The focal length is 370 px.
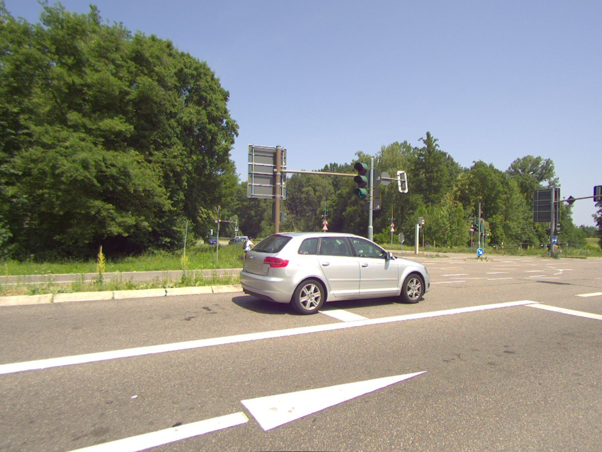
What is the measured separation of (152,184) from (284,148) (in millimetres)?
8123

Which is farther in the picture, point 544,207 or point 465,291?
point 544,207

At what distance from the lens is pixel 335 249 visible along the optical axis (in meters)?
7.06

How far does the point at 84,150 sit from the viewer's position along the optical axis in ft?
58.2

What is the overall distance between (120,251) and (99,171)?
8991 millimetres

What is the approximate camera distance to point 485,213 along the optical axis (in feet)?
262

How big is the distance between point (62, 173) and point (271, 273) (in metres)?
15.8

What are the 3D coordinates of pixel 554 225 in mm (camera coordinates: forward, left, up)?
(35509, -24191, 31)

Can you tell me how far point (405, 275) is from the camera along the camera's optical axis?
25.6 feet

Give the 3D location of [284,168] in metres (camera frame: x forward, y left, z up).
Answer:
(21.64, 0.99, 3.22)

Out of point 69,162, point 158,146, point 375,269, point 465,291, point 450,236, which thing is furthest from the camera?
point 450,236

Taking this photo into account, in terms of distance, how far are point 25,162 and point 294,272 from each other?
18.3m

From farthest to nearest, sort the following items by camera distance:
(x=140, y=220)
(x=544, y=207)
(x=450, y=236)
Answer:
(x=450, y=236) > (x=544, y=207) > (x=140, y=220)

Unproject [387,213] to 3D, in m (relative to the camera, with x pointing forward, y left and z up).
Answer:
(78.20, -18.16, 2.65)

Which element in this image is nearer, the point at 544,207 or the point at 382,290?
the point at 382,290

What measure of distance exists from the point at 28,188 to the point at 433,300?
815 inches

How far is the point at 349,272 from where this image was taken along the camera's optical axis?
6.98 meters

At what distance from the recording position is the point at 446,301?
7733mm

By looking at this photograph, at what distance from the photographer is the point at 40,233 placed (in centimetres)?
2362

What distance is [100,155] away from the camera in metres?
19.8

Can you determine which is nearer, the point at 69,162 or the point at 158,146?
the point at 69,162

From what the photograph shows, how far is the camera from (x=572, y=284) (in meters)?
11.1

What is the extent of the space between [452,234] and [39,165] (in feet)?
173
